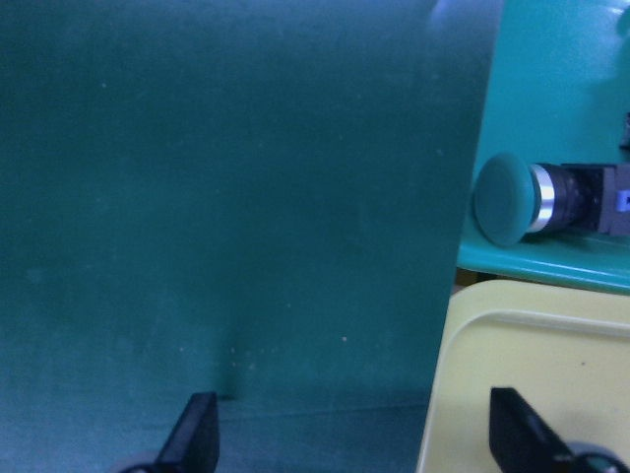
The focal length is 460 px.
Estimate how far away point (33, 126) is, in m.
0.130
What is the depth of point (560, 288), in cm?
19.4
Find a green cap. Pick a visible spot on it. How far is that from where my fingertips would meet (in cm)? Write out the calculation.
Where the fingertips would meet: pixel (350, 401), depth ≈ 16.0 cm
Green cap: pixel (504, 187), depth ≈ 18.6 cm
Ahead = object depth − fingertip depth = 18.6 − 16.0 = 2.6 cm
Right of the fingertips ≈ 6.4 cm
Down from the fingertips ≈ -7.8 cm
Distance = √(ahead² + right² + down²) = √(2.6² + 6.4² + (-7.8)²) = 10.4 cm
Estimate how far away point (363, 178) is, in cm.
14.1
